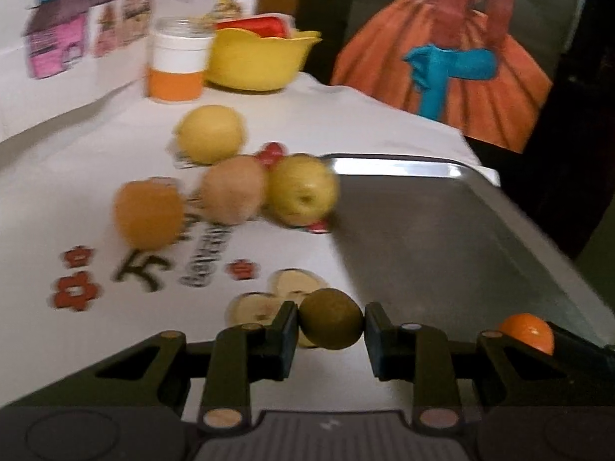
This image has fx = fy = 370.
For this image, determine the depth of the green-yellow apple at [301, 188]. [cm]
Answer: 25.0 cm
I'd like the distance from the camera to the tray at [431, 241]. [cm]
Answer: 30.3 cm
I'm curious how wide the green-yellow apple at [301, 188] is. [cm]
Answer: 5.0 cm
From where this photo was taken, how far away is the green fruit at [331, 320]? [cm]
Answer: 13.8 cm
